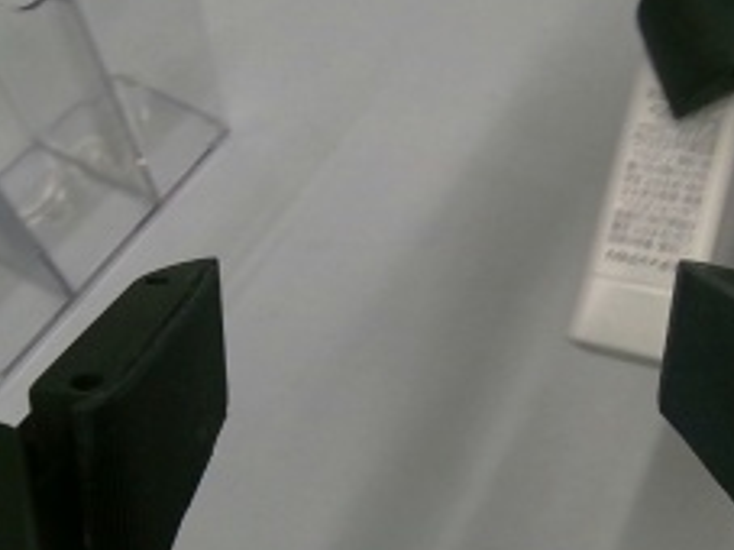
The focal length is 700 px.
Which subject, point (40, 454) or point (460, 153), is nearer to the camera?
point (40, 454)

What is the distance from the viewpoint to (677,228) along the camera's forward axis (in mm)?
115

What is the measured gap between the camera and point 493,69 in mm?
274

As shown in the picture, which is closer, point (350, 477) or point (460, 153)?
point (350, 477)

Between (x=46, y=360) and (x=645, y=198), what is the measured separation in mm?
175

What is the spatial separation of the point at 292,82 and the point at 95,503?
22.2cm

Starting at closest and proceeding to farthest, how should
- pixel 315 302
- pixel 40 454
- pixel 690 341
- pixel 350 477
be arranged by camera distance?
pixel 40 454 < pixel 690 341 < pixel 350 477 < pixel 315 302

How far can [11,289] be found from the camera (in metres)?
0.197

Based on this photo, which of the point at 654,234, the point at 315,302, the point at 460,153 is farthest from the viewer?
the point at 460,153

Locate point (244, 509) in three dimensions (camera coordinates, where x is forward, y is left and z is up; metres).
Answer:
(0.187, 0.033, -0.063)

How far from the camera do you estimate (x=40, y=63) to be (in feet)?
0.560

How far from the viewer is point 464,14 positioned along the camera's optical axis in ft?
0.955

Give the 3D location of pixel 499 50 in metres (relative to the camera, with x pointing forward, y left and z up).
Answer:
(0.280, -0.053, 0.089)

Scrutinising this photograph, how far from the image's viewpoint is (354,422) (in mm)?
199

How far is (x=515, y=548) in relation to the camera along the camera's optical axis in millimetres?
180

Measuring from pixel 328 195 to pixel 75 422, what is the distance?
178 mm

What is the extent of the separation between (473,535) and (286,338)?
7.9 centimetres

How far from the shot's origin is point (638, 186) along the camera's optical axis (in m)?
0.118

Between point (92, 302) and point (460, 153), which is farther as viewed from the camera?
point (460, 153)

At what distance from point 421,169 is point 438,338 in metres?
0.066

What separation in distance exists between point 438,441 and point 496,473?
0.018 m

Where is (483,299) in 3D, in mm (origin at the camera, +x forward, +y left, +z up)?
(219, -37, -8)

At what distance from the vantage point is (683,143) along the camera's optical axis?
0.380ft
